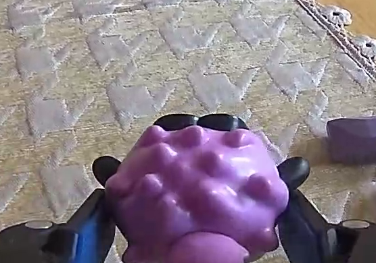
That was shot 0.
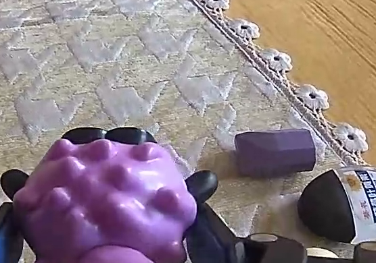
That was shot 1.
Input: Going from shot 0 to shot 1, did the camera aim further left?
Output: no
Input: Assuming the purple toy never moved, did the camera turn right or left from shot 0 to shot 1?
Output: right
